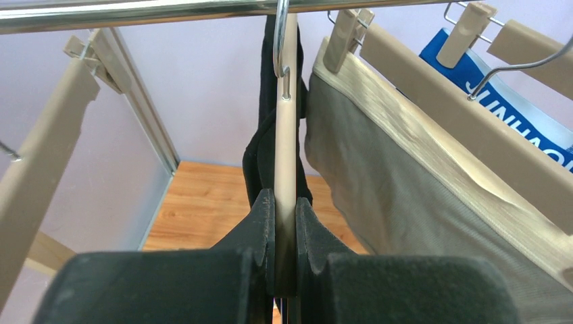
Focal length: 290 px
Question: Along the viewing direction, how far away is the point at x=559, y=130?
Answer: 24.9 centimeters

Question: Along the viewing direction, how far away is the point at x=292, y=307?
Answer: 10.1 centimeters

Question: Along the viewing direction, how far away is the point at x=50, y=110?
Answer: 17.4 centimeters

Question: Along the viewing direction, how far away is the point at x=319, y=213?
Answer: 67.4 centimeters

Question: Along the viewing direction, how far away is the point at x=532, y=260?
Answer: 18.9 centimeters

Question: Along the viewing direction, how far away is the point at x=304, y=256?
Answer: 7.4 centimeters

